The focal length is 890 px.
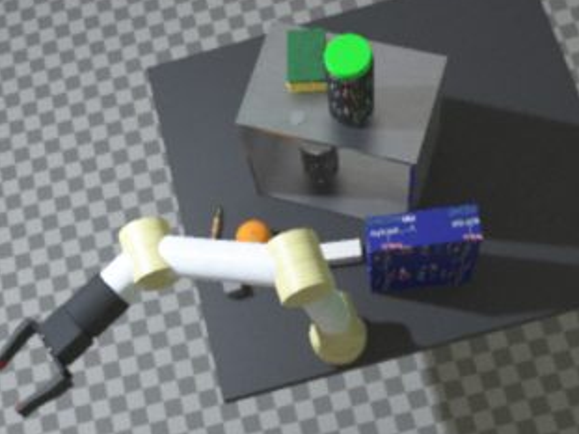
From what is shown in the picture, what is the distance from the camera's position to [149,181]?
2.62 metres

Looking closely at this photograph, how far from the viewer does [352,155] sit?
1.67 meters

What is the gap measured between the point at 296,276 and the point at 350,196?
52.9 cm

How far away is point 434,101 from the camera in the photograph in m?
1.40

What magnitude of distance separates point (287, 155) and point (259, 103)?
0.27m

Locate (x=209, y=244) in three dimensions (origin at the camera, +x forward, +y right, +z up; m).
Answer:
(1.195, -0.107, -0.038)

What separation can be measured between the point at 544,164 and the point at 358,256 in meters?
0.38

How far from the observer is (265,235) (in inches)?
61.96

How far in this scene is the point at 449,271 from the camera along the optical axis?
1495mm

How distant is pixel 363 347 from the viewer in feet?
4.98

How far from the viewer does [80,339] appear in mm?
1192

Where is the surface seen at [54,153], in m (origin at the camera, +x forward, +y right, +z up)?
(2.692, -0.705, 0.189)

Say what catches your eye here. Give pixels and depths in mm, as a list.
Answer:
- sponge (306, 60): 1404 mm
- box (423, 248): 1385 mm

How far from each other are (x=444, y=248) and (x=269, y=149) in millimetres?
402

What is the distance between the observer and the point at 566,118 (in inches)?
65.43
